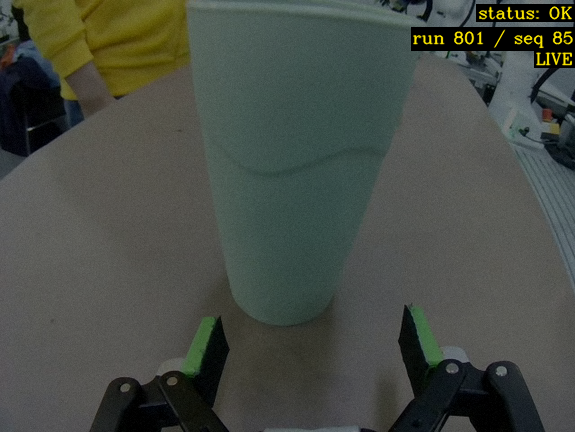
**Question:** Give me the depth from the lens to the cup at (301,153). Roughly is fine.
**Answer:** Maybe 10 cm.

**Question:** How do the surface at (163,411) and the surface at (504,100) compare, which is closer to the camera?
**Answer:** It's the surface at (163,411).

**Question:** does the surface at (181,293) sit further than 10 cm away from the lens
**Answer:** yes

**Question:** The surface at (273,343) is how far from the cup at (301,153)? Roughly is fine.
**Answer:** It comes to 12 cm.

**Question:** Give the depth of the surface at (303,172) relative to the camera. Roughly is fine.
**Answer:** The surface at (303,172) sits about 10 cm away.

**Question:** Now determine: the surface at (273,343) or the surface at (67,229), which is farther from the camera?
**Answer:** The surface at (67,229) is further away.

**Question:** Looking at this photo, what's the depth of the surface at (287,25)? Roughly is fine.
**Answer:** The surface at (287,25) sits about 7 cm away.

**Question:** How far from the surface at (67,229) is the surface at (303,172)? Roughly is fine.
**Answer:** Roughly 22 cm.

